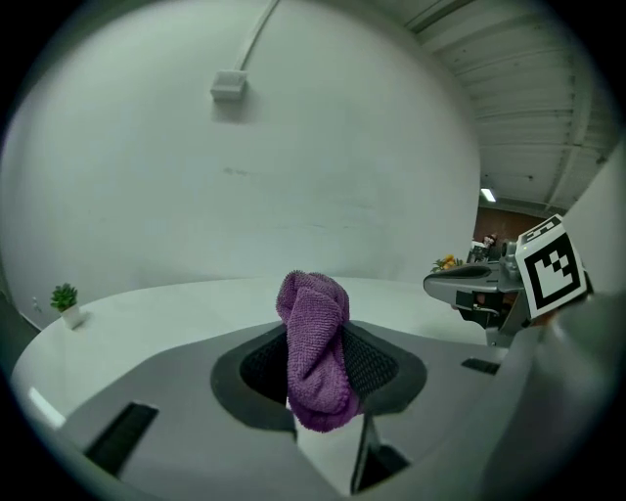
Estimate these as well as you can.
Let me know the depth of the bunched purple cloth seen at column 315, row 352.
A. 6.0 inches
B. 11.6 inches
C. 3.1 inches
C.
Which is closer to where the photo was taken from, the spot at pixel column 409, row 125 or the spot at pixel column 433, row 201?
A. the spot at pixel column 433, row 201
B. the spot at pixel column 409, row 125
B.
What distance separates the spot at pixel column 327, row 131 from the camera?
A. 15.7 inches
B. 34.2 inches
C. 7.2 inches
A.
Q: distance between the spot at pixel column 433, row 201 and the bunched purple cloth seen at column 315, row 352?
A. 36.7 inches
B. 75.2 inches
C. 17.9 inches
A.
Identify whichever of the spot at pixel column 401, row 195 and the spot at pixel column 428, row 278 lies farther from the camera.
A. the spot at pixel column 401, row 195
B. the spot at pixel column 428, row 278
A.
Please tell me the depth of the spot at pixel column 273, row 341 as seen from the camera.
A. 5.3 inches
B. 1.6 inches
C. 2.9 inches
D. 9.7 inches
C.
